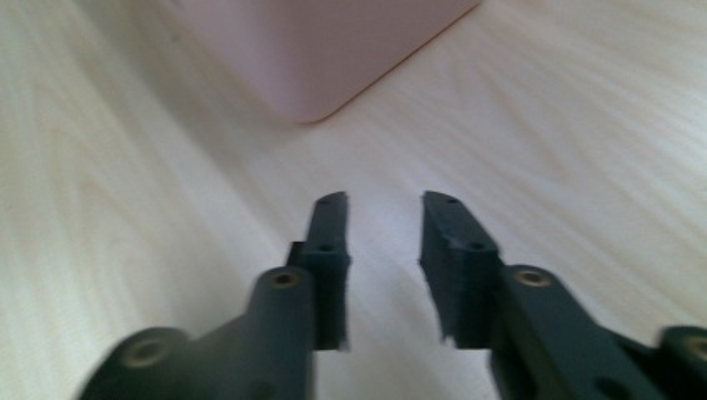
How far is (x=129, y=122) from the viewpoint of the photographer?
191 mm

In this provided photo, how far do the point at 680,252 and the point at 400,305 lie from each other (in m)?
0.110

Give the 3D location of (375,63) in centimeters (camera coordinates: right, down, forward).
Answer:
(1.1, -6.6, 17.6)

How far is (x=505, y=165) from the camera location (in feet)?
0.529

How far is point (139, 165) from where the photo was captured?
178 mm

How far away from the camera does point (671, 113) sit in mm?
164

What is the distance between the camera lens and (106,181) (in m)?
0.175

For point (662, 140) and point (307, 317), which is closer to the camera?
point (307, 317)

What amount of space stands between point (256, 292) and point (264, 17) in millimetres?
101

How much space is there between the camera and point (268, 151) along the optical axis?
176mm

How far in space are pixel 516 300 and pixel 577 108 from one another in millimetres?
144

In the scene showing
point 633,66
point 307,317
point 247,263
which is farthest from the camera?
point 633,66

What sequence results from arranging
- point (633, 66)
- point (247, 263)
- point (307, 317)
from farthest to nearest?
1. point (633, 66)
2. point (247, 263)
3. point (307, 317)

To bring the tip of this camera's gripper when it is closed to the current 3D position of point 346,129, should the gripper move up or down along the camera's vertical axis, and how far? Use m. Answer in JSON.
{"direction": "up", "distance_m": 0.041}

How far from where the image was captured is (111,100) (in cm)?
19.8

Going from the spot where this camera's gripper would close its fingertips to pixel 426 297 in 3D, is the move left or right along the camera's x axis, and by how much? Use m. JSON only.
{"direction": "right", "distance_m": 0.019}

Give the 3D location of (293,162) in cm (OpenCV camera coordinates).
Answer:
(-2.8, -1.8, 17.2)

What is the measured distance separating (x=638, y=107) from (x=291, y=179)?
165mm

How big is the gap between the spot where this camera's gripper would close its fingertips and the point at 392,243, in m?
0.041

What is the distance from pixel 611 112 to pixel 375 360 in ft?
0.505

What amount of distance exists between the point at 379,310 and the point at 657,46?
7.49 inches

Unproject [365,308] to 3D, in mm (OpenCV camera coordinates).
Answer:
(5, 42, 141)

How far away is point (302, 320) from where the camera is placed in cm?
6.0

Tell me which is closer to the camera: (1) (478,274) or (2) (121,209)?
(1) (478,274)

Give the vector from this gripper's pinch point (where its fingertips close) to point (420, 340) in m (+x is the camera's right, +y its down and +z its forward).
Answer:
(0.016, 0.046, 0.022)

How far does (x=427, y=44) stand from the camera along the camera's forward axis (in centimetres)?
19.5

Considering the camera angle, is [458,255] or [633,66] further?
[633,66]
